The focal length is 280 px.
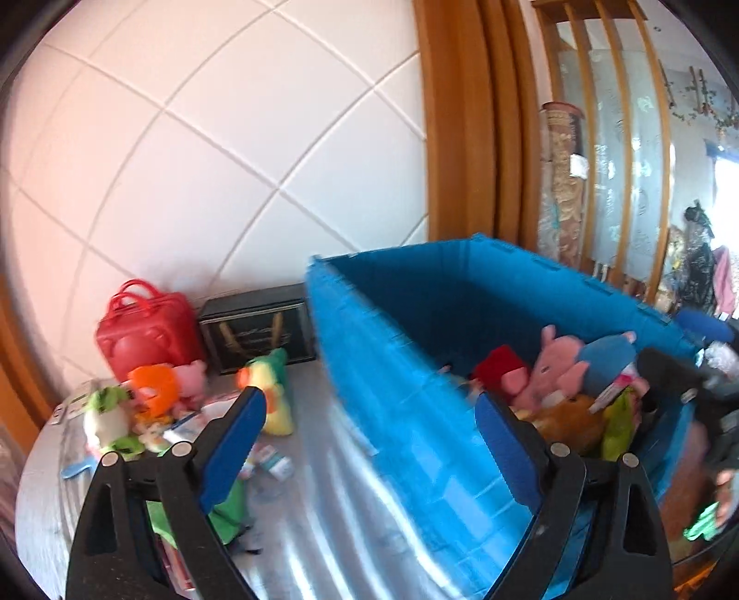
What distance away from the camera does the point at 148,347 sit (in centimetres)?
50.8

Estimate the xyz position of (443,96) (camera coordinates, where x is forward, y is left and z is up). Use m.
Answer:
(0.622, -0.216, 0.622)

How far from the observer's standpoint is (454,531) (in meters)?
0.18

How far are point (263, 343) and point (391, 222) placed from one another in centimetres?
52.5

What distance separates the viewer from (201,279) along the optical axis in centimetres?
68.5

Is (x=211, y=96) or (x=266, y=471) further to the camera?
(x=211, y=96)

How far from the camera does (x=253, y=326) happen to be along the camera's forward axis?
25.20 inches

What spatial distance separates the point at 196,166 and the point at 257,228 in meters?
0.25

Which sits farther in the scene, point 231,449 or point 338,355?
point 338,355

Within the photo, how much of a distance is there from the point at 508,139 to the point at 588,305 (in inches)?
25.80

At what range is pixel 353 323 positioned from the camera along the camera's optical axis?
319 mm

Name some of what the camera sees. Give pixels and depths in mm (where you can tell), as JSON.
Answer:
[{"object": "green bag", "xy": [231, 512], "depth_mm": 318}, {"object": "grey table", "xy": [324, 508], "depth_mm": 368}, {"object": "black box", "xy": [258, 328], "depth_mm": 646}, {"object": "yellow-green plush", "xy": [273, 388], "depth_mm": 499}, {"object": "red handbag", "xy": [147, 328], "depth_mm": 497}, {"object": "white-green plush", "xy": [108, 415]}]

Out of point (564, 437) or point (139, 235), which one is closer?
point (564, 437)

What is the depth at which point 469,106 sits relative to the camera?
25.49 inches

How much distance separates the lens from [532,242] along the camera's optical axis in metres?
0.95

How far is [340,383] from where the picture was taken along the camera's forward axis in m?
0.46

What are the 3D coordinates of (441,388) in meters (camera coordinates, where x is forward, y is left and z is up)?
(0.193, -0.052, -0.055)

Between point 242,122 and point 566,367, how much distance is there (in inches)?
34.45
